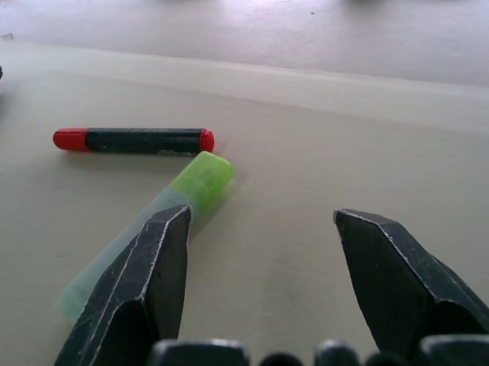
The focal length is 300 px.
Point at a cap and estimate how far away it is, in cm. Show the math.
Position in the image: (69, 139)
Edge pixels: (70, 128), (70, 150)
Apparent span = 150 - 128 = 22 px
True span ≈ 1.4 cm
Depth = focal length × true span / apparent span = 300 × 1.4 / 22 = 19.1 cm
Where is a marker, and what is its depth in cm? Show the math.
Position in the image: (163, 141)
Edge pixels: (133, 128), (133, 152)
Apparent span = 152 - 128 = 24 px
True span ≈ 1.5 cm
Depth = focal length × true span / apparent span = 300 × 1.5 / 24 = 18.8 cm
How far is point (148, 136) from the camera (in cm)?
17.7
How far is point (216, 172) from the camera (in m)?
0.15
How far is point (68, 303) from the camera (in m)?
0.12
